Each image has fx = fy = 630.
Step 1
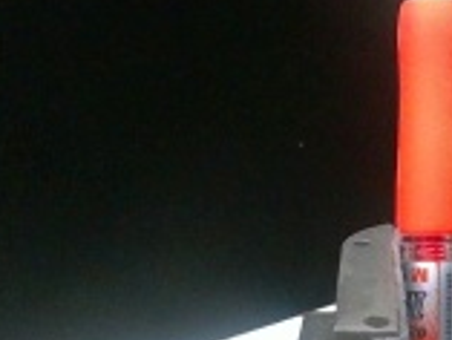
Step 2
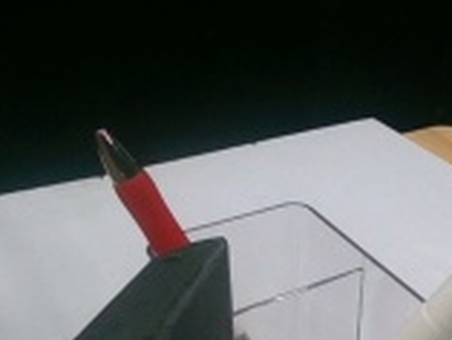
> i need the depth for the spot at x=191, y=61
Around 1123 mm
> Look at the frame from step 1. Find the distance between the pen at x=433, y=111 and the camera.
Around 84 mm
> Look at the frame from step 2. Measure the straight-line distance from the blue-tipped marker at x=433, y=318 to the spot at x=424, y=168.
Around 354 mm
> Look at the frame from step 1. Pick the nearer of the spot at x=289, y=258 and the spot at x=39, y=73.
The spot at x=39, y=73
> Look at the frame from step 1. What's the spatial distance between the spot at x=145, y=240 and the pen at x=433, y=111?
Around 957 mm
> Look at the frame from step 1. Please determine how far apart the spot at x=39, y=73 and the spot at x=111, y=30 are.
Around 112 mm
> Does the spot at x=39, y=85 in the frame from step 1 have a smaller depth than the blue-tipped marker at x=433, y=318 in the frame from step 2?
No
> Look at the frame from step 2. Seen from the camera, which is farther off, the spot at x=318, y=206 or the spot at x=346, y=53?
The spot at x=346, y=53
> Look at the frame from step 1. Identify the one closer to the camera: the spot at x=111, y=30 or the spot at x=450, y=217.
The spot at x=450, y=217
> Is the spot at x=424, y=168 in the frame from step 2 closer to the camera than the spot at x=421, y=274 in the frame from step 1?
No
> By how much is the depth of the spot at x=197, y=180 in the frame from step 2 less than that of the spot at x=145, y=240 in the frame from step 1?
529 mm
